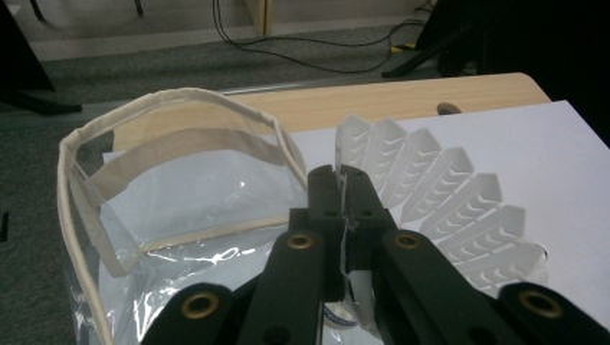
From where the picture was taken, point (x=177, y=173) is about 0.356 m away.
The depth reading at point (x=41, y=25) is 1.385 m.
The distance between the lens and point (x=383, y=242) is 0.072 m.
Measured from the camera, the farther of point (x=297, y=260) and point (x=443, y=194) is point (x=443, y=194).
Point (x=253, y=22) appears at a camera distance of 1.613 m.
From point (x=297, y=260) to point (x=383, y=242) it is 0.021 m.
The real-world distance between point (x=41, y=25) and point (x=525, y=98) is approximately 1.864 m.
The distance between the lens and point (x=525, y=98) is 0.619 m.
